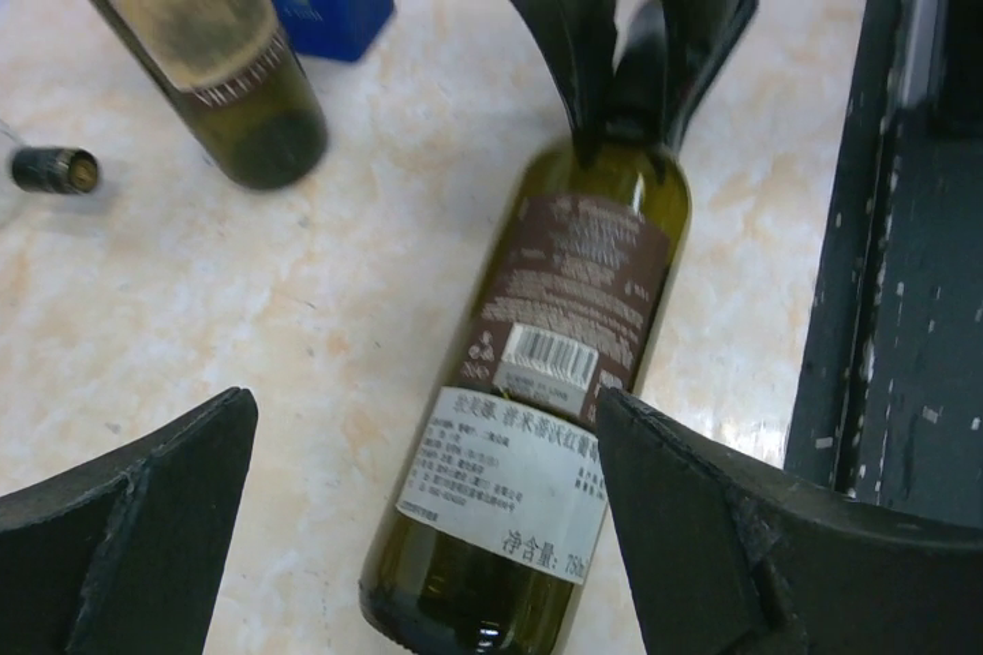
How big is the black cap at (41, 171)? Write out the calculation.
Real size ≈ 5.2 cm
Opposite edges: (11, 171), (98, 171)
Apparent size = 98 - 11 = 87 px
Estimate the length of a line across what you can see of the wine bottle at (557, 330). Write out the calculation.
Real size ≈ 6.3 cm
Opposite edges: (469, 307), (643, 354)
Apparent size = √((643 - 469)² + (354 - 307)²) = 180 px
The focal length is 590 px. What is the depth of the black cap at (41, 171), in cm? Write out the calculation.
Distance = focal length · real size / apparent size = 590 · 5.2 / 87 = 35.3 cm
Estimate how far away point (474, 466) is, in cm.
18.6
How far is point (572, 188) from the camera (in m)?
0.218
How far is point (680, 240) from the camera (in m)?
0.227
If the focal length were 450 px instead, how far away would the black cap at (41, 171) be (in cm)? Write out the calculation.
Distance = focal length · real size / apparent size = 450 · 5.2 / 87 = 26.9 cm
